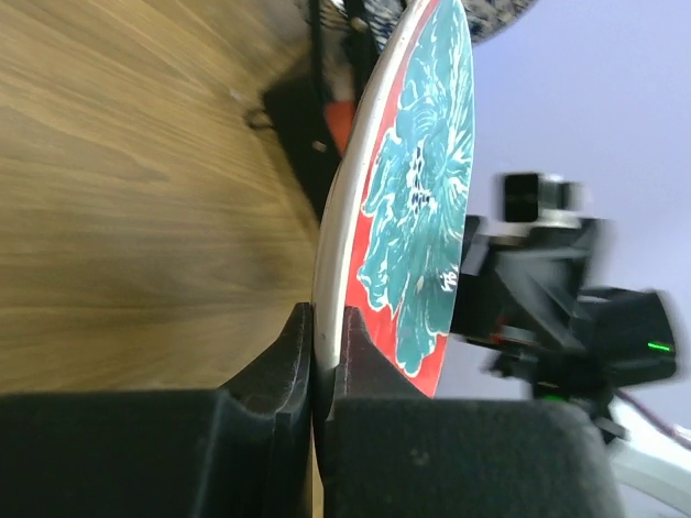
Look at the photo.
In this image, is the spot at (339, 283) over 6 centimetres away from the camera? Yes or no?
Yes.

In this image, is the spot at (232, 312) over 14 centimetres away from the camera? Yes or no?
Yes.

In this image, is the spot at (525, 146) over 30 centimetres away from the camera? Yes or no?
Yes.

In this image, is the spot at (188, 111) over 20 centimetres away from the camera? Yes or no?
Yes.

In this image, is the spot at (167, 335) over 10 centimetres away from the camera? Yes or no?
Yes.

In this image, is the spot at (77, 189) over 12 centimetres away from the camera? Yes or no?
Yes.

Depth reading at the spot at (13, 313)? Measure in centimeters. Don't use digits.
Nineteen centimetres.

